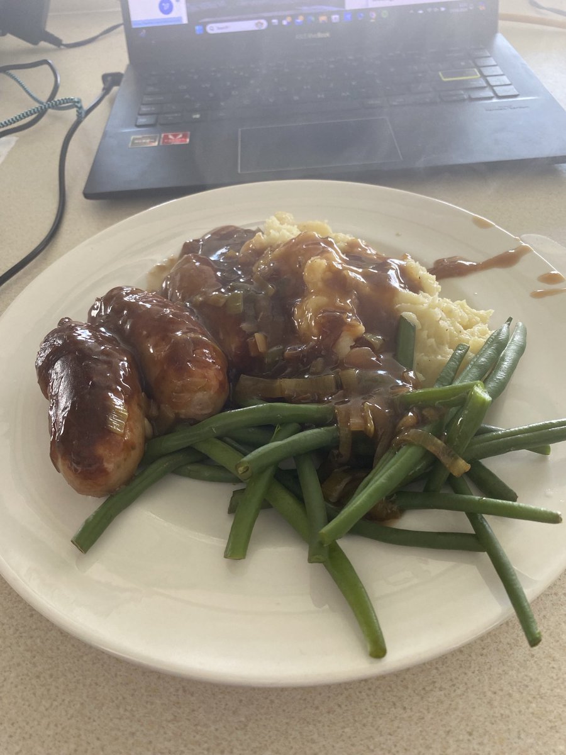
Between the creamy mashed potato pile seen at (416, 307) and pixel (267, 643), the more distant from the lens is the creamy mashed potato pile seen at (416, 307).
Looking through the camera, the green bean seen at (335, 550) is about 12 inches away.
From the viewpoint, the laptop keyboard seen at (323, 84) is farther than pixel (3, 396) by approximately 8 inches.
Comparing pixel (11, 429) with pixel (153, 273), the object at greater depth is pixel (153, 273).
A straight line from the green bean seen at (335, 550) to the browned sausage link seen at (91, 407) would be 5 inches long.
